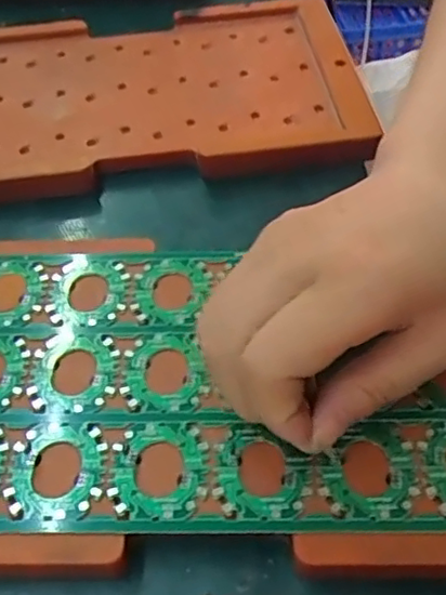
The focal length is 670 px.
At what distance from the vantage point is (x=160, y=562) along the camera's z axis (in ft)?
0.718

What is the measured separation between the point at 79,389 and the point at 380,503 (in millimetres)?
112

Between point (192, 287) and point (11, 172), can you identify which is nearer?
point (192, 287)

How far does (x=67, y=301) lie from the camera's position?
273 millimetres

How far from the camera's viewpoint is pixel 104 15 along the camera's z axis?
18.10 inches

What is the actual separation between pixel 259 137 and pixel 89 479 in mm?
191

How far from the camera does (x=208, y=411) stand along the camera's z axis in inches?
9.31

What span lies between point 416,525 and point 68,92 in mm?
285

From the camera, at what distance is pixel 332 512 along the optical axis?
212mm

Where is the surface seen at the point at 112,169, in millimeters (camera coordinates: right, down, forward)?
(-56, -65, 339)

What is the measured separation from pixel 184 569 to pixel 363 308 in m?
0.104

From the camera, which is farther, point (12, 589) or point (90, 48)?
point (90, 48)

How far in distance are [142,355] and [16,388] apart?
47 mm

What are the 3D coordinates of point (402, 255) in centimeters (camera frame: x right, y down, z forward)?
(5.3, -1.2, 19.8)

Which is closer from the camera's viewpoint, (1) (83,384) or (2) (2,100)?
(1) (83,384)

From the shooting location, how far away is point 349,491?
0.708 ft

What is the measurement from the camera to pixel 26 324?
0.867 feet

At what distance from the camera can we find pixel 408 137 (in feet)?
0.865

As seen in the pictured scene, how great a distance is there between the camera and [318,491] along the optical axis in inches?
8.51

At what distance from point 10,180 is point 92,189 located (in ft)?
0.128

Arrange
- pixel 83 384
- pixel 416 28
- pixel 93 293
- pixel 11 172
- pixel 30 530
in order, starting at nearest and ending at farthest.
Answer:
pixel 30 530
pixel 83 384
pixel 93 293
pixel 11 172
pixel 416 28

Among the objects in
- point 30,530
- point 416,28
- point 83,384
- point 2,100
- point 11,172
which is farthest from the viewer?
point 416,28

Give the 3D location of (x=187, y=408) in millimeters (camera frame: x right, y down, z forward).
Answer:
(-13, 40, 238)
